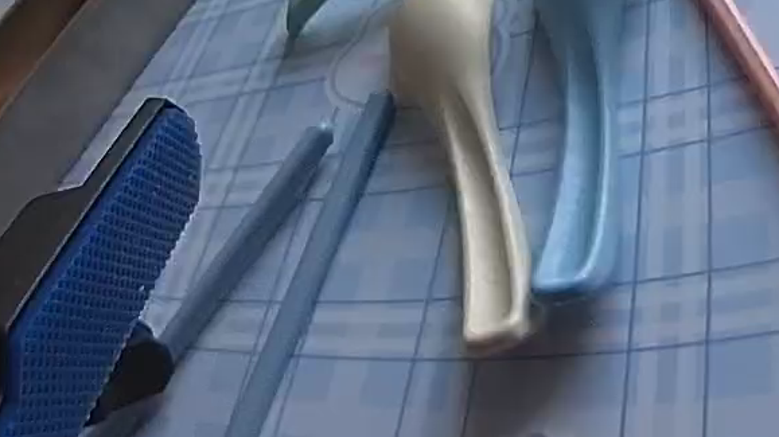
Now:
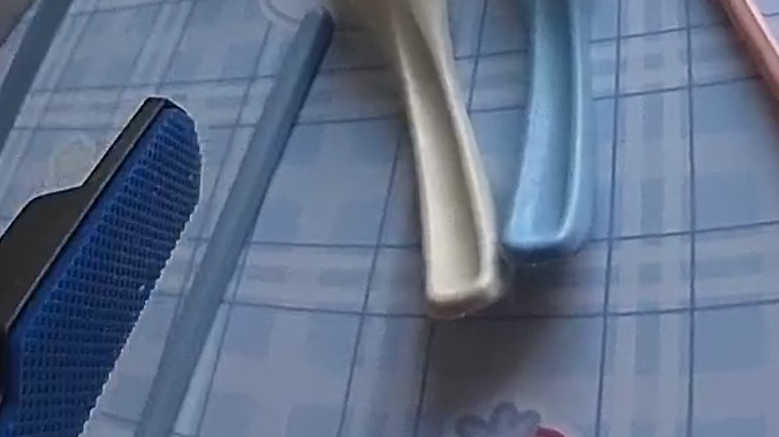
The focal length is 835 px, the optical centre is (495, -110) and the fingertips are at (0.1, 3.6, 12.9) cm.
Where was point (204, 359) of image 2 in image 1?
[274, 407]
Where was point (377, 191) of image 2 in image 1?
[428, 251]
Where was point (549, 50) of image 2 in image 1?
[580, 113]
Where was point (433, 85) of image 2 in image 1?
[478, 152]
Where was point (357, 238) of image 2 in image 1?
[410, 293]
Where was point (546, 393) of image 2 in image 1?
[574, 423]
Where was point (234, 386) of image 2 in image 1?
[297, 429]
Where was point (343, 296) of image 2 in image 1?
[397, 345]
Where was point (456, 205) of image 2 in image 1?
[494, 256]
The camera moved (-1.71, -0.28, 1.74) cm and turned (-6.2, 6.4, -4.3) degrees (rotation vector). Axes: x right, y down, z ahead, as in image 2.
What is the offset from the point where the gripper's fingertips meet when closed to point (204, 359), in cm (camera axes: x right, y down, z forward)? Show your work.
Same point in image 1: (274, 407)
Lens distortion: too large to triangulate
Depth by eye: about 15.5 cm
Right of the camera: about -6.4 cm
Down from the camera: about 10.4 cm
From the fingertips = (right, down, depth) - fingertips = (-6.4, 10.4, 15.5) - (0.1, 3.6, 12.9) = (-6.5, 6.8, 2.6) cm
If I closed now, would that point be between the fingertips? no
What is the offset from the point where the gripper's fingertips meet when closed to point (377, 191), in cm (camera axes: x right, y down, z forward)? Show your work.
Same point in image 1: (428, 251)
Lens distortion: noticeable, but triangulation still works here
Without the rotation = (428, 251) rotated by (6.2, -6.4, 4.3) degrees = (314, 144)
Parallax in x = 314 - 377 = -63 px
Pixels from centre = 314 - 495 = -181 px
Depth = (focal length * move right - pixels from centre * move ahead) / parallax = (835 * (-1.71) - (-181) * 1.74) / (-63) = (-1427.85 - (-314.94)) / (-63) = -1112.91 / (-63) = 17.7 cm
Right of the camera: about -2.7 cm
Down from the camera: about 6.8 cm
From the fingertips = (right, down, depth) - fingertips = (-2.7, 6.8, 17.7) - (0.1, 3.6, 12.9) = (-2.8, 3.2, 4.8) cm
If I closed now, would that point be between the fingertips? no
